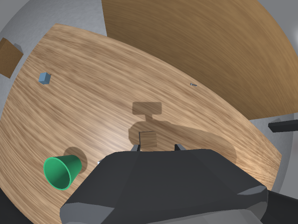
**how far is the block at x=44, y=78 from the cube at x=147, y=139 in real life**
Approx. 31.5 cm.

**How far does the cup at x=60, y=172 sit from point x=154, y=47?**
Approx. 76.6 cm.

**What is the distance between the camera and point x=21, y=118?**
Approx. 21.7 cm.

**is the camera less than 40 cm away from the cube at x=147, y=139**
Yes.

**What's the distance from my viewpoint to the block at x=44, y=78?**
Approx. 22.6 cm.

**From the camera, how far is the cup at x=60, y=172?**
Approx. 19.4 cm.

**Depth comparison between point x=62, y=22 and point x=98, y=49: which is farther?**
Point x=62, y=22.

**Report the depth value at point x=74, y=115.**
Approx. 25.3 cm.

